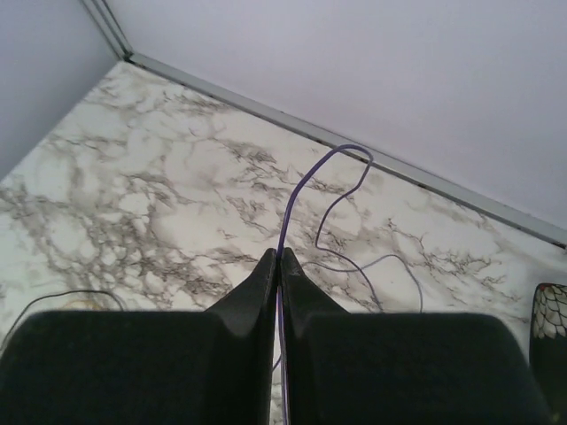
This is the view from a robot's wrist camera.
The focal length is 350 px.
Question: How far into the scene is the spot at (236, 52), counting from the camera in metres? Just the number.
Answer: 0.57

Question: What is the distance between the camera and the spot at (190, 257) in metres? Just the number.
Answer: 0.53

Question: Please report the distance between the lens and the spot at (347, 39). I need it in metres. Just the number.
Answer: 0.43

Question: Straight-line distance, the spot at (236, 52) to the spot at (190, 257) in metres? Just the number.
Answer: 0.34

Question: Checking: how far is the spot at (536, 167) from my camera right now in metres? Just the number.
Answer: 0.44

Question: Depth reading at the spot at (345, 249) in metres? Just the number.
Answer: 0.51

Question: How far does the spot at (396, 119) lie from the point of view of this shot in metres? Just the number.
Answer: 0.51

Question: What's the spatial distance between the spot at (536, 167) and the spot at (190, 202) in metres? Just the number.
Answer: 0.50

